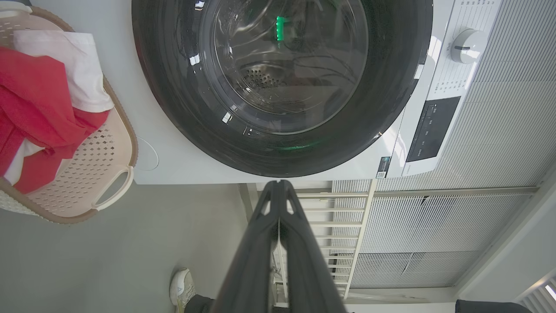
Of point x=412, y=240 and point x=42, y=115, the one sitting further away is point x=412, y=240.
The range from the camera to point x=311, y=152 is 0.49 m.
The picture puts point x=460, y=214 at a depth of 1.72 m.
